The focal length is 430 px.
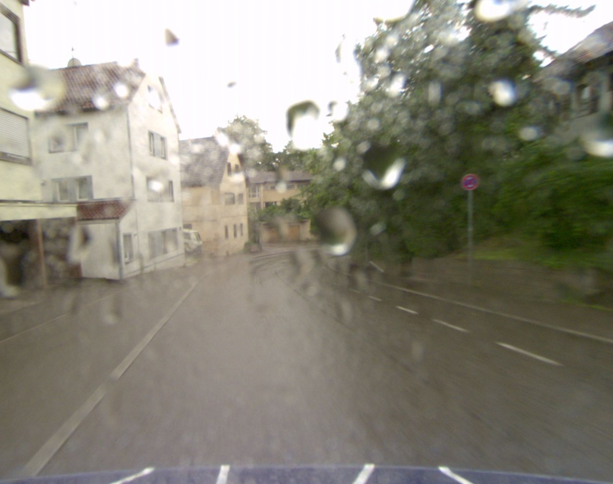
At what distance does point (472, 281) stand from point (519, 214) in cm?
289

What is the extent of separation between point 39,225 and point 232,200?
27469 mm

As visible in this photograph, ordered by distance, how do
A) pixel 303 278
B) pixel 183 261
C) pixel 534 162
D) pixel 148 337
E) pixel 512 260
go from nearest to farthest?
pixel 148 337 → pixel 534 162 → pixel 512 260 → pixel 303 278 → pixel 183 261

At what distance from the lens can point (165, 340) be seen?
724 centimetres

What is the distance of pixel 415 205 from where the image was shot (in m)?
15.5

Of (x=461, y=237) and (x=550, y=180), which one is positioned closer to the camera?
(x=550, y=180)

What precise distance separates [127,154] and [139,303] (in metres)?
10.4

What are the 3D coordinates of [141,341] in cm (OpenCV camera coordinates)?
(-292, 174, 700)

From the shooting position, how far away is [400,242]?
18.5 m

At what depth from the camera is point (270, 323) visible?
8.48 meters

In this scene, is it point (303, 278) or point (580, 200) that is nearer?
point (580, 200)

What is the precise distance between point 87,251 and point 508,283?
15632mm

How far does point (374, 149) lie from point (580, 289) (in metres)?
10.6

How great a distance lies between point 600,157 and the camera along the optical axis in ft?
32.0

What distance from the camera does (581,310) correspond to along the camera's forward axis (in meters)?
9.56

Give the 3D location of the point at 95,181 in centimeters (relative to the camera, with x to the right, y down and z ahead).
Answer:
(-1041, -300, 1934)

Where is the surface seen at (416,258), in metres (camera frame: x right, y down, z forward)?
(3.87, 0.63, 17.01)

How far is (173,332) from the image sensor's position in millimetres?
7960

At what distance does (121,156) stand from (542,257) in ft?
55.9

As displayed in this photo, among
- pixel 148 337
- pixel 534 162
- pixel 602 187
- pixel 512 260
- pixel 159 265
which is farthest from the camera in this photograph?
pixel 159 265

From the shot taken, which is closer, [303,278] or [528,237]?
[528,237]

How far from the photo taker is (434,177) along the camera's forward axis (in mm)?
14118

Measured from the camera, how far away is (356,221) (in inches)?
865
